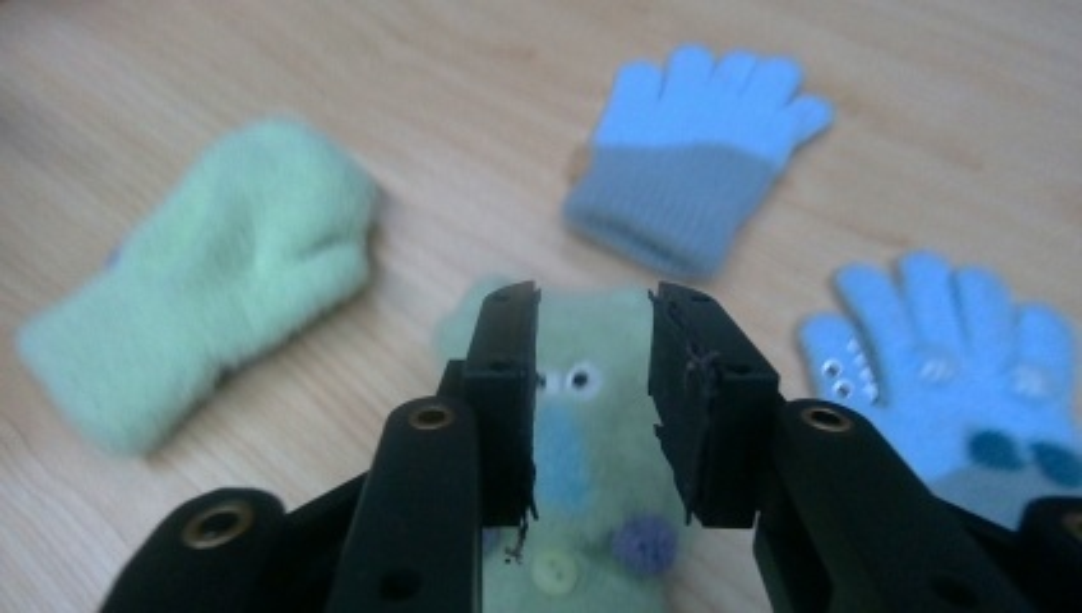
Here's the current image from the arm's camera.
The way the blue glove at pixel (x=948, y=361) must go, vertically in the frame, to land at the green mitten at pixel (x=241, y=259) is up.
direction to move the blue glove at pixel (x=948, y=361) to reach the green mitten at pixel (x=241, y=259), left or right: left
